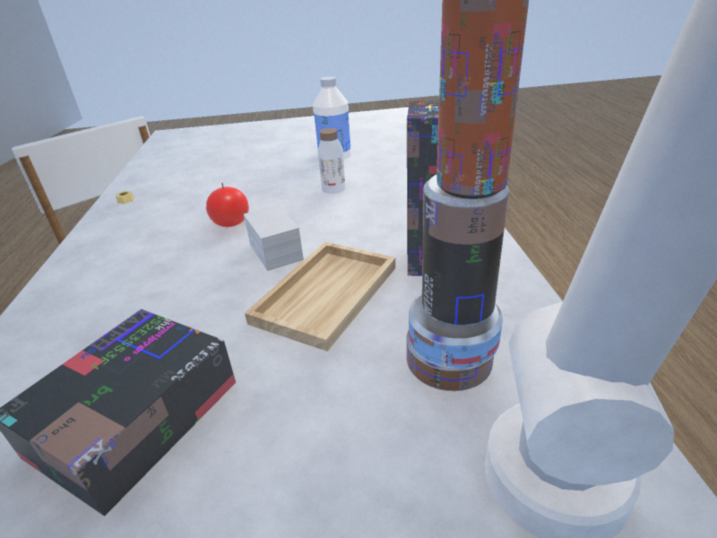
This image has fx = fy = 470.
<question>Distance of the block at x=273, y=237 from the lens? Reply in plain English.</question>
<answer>The photo places the block at x=273, y=237 at a depth of 62.1 cm.</answer>
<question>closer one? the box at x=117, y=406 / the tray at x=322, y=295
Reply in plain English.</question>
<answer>The box at x=117, y=406 and the tray at x=322, y=295 differ in depth, and the closer of them is the box.</answer>
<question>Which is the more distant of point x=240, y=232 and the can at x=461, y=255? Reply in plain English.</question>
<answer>Of the pair point x=240, y=232 and the can at x=461, y=255, the one farther out is point x=240, y=232.</answer>
